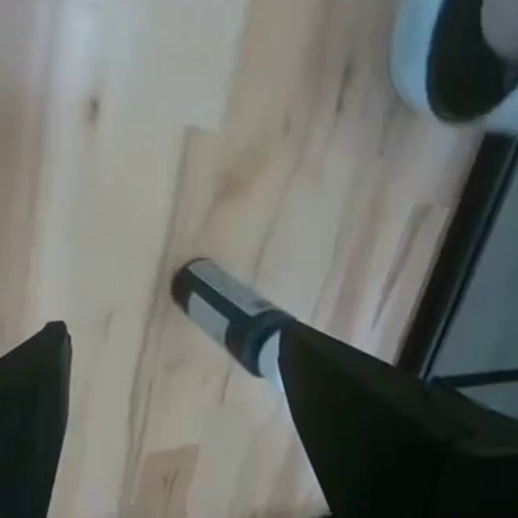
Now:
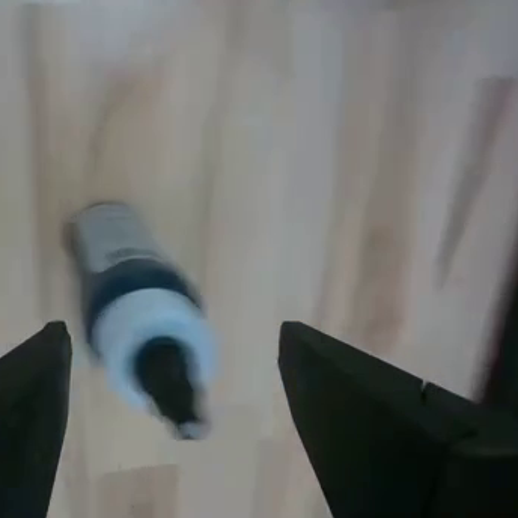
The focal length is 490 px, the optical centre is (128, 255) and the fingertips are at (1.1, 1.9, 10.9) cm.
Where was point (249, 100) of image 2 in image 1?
[296, 201]
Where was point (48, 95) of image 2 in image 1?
[186, 185]
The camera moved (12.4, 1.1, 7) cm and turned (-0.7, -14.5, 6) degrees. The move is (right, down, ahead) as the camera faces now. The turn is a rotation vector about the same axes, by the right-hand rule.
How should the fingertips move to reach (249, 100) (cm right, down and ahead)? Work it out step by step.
Same point in image 1: (296, 201)
Lens distortion: small
Without the rotation = (296, 201) rotated by (0.7, 14.5, -6) degrees = (443, 161)
Parallax in x = 443 − 249 = 194 px
Pixels from centre = 443 − 128 = 315 px
Depth = (focal length × move right − pixels from centre × move ahead) ÷ parallax = (490 × 12.4 − 315 × 7) ÷ 194 = (6076 − 2205) ÷ 194 = 3871 ÷ 194 = 20.0 cm
Right of the camera = (x − centre x) × depth ÷ focal length = (249 − 128) × 20.0 ÷ 490 = 4.9 cm
Down from the camera = (y − centre y) × depth ÷ focal length = (100 − 255) × 20.0 ÷ 490 = -6.3 cm
Offset = (right, down, depth) − fingertips = (4.9, -6.3, 20.0) − (1.1, 1.9, 10.9) = (3.8, -8.2, 9.1) cm
Between the fingers? no
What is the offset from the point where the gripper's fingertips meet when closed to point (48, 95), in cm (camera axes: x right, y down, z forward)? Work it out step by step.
Same point in image 1: (186, 185)
Lens distortion: small
Without the rotation = (186, 185) rotated by (0.7, 14.5, -6) degrees = (310, 161)
Parallax in x = 310 − 48 = 262 px
Pixels from centre = 310 − 128 = 182 px
Depth = (focal length × move right − pixels from centre × move ahead) ÷ parallax = (490 × 12.4 − 182 × 7) ÷ 262 = (6076 − 1274) ÷ 262 = 4802 ÷ 262 = 18.3 cm
Right of the camera = (x − centre x) × depth ÷ focal length = (48 − 128) × 18.3 ÷ 490 = -3.0 cm
Down from the camera = (y − centre y) × depth ÷ focal length = (95 − 255) × 18.3 ÷ 490 = -6.0 cm
Offset = (right, down, depth) − fingertips = (-3.0, -6.0, 18.3) − (1.1, 1.9, 10.9) = (-4.1, -7.9, 7.4) cm
Between the fingers? no
